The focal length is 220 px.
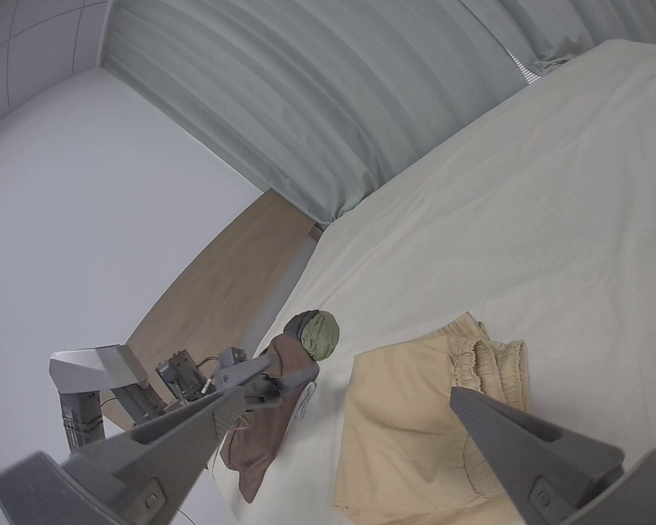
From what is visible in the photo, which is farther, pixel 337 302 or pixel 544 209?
pixel 337 302

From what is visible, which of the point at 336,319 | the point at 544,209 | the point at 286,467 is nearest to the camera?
the point at 544,209

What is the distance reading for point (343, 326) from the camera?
0.529m

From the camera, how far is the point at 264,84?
1.020 metres

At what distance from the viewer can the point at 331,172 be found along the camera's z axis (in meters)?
1.278

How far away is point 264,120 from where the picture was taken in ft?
3.821

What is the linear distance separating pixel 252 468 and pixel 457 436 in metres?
0.469

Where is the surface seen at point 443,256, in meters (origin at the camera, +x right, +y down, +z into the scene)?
(0.223, -0.014, 0.402)

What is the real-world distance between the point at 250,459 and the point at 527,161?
91.1 cm

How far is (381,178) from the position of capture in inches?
47.54

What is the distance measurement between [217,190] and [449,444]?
1.538 meters

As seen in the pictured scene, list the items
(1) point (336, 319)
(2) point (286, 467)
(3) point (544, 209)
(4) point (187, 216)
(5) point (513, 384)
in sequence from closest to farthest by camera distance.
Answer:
(5) point (513, 384)
(3) point (544, 209)
(2) point (286, 467)
(1) point (336, 319)
(4) point (187, 216)

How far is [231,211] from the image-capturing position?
1295mm

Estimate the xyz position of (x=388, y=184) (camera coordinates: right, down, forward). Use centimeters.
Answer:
(31.2, -41.5, 112.4)

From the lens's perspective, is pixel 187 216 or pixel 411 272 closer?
pixel 411 272

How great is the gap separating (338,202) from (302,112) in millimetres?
571

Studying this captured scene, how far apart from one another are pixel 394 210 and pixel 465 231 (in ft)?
1.330

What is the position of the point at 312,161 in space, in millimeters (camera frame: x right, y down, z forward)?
(-94, -594, 1272)

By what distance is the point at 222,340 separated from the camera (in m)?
0.908

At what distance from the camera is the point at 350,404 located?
0.923 ft

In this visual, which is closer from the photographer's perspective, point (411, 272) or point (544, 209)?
point (544, 209)

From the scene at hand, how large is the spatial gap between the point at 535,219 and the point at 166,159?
1712 mm

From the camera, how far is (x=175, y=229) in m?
1.047
